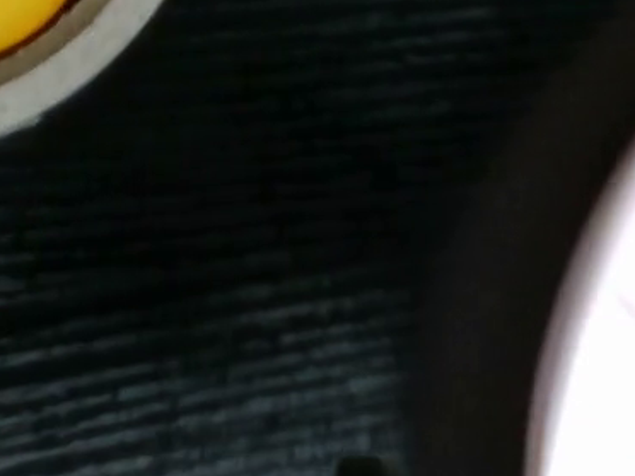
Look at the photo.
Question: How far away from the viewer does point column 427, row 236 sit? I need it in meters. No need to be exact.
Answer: 0.16

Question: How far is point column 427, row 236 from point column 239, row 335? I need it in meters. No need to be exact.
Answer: 0.03

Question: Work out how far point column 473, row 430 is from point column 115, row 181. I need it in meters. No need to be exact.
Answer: 0.07

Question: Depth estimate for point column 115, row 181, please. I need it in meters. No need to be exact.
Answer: 0.14

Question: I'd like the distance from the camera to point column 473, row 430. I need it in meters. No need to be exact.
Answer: 0.16

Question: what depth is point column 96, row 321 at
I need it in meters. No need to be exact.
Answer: 0.14

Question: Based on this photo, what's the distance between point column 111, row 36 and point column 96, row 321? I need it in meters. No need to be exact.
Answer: 0.04

